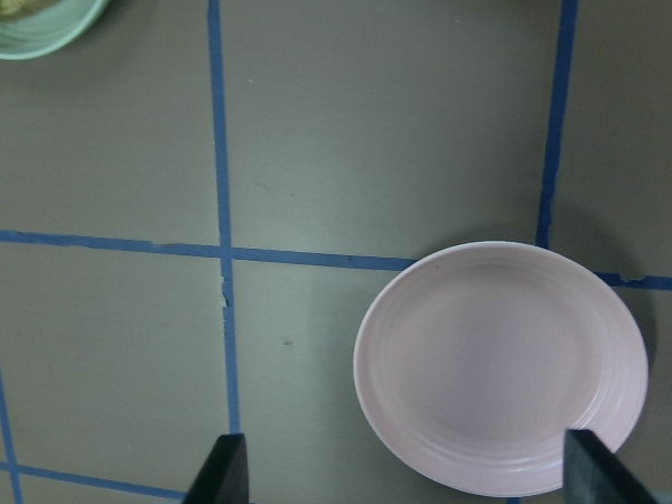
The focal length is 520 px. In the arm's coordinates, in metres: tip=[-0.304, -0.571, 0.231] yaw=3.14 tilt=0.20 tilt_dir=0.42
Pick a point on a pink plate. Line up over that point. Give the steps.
Pink plate: at (496, 345)
Where the gripper would land: (435, 277)
Gap right in the image ≈ 0.046 m
Gap up in the image ≈ -0.056 m
Image right, in the arm's axes = (cos(yaw), sin(yaw)) = (cos(3.14), sin(3.14)) = (-1.000, 0.002)
Image up, in the arm's axes = (-sin(yaw), cos(yaw)) = (-0.002, -1.000)
Move = gap right × image right + gap up × image up = 0.046 × (-1.000, 0.002) + (-0.056) × (-0.002, -1.000) = (-0.046, 0.056) m
Target = tip + move = (-0.304, -0.571) + (-0.046, 0.056) = (-0.350, -0.515) m
Length of the move = √((-0.046)² + 0.056²) = 0.072 m
Lined up before moving (within 0.02 m)? 0.072 ≥ 0.02, so no
